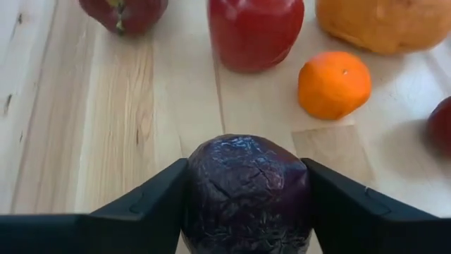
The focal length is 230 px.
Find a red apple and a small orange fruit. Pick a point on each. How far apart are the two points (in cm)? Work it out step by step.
Red apple: pixel (254, 28), depth ≈ 13.3 cm
Small orange fruit: pixel (335, 83), depth ≈ 13.3 cm
Offset in the image plane ≈ 5.7 cm
Depth offset = 13.3 - 13.3 = 0.0 cm
Distance = √(offset in the image plane² + depth offset²) = √(5.7² + 0.0²) = 5.7 cm
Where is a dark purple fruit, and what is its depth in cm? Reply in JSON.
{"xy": [246, 190], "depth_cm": 8.1}
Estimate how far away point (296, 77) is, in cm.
17.1
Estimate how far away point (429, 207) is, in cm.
13.8
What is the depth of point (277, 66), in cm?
17.4
